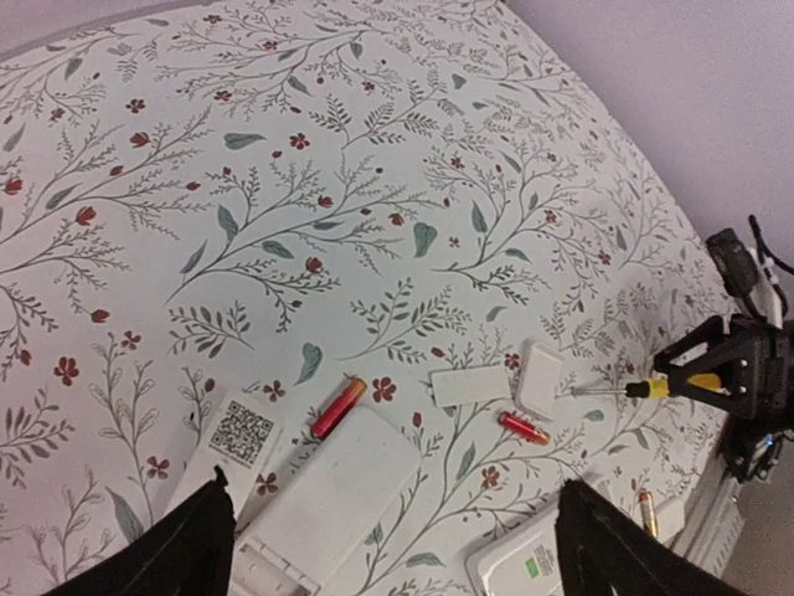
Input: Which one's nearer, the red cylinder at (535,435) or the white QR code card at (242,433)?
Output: white QR code card
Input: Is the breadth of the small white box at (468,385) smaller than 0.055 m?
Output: yes
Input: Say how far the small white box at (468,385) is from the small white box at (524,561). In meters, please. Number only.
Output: 0.128
